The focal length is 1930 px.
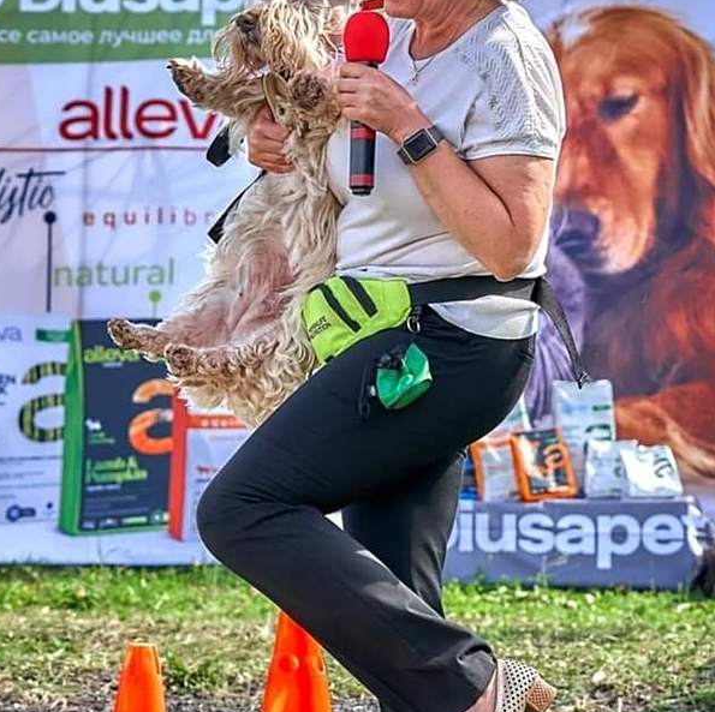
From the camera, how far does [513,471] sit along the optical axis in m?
10.0

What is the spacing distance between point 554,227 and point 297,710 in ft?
19.7

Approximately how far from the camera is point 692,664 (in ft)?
25.4

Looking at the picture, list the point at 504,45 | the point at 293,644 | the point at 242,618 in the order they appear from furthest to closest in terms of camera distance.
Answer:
1. the point at 242,618
2. the point at 293,644
3. the point at 504,45

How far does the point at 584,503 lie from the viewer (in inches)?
393

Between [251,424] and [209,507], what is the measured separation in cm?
40

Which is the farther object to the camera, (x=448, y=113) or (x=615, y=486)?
(x=615, y=486)

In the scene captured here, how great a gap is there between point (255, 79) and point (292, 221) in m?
0.30

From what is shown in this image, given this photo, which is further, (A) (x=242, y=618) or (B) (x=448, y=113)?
(A) (x=242, y=618)

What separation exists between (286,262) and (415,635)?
0.85m

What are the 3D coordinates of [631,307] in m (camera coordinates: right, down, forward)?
(1.44, -0.25, 10.17)

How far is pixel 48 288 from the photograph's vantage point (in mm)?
10328

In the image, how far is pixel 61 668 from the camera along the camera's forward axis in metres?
7.89

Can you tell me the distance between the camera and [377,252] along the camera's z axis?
373cm

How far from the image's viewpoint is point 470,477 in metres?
10.1

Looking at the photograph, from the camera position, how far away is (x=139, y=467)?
10.3 meters

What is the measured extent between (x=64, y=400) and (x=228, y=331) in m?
6.56

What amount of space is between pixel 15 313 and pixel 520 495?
287cm

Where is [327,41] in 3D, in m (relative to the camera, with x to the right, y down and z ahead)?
(-0.06, -0.62, 3.79)

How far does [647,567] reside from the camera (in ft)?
32.7

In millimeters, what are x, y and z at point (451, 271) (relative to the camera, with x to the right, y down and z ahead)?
(179, -161, 3685)

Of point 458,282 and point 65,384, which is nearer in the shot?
point 458,282

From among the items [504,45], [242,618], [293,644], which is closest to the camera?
[504,45]
